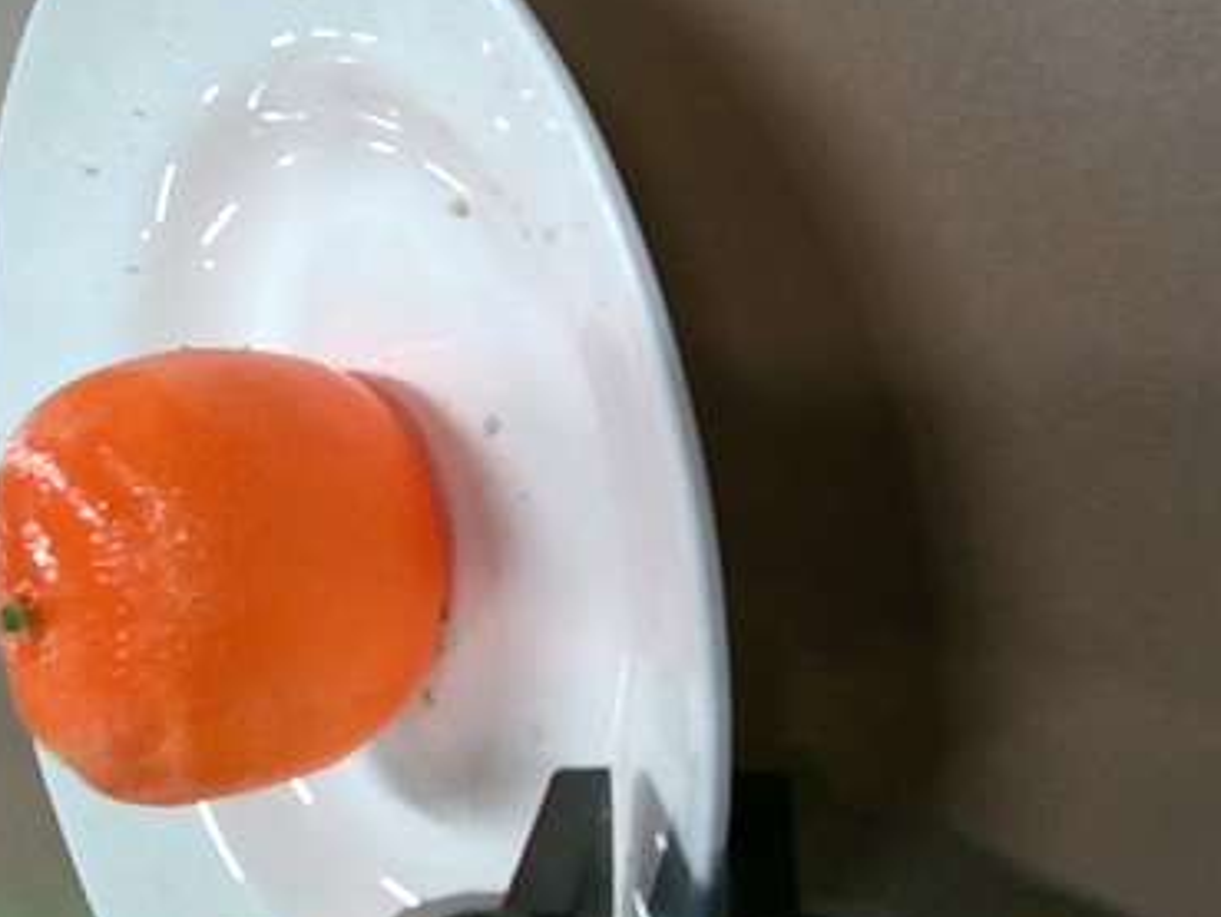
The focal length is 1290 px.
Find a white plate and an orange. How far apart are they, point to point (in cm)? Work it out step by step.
White plate: pixel (296, 130), depth ≈ 22.2 cm
Orange: pixel (213, 544), depth ≈ 17.7 cm
Difference in the image plane ≈ 6.7 cm
Depth difference = 22.2 − 17.7 = 4.5 cm
Total distance = √(difference in the image plane² + depth difference²) = √(6.7² + 4.5²) = 8.1 cm
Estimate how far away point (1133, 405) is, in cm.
13.8
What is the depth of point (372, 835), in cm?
23.4
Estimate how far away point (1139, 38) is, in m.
0.133
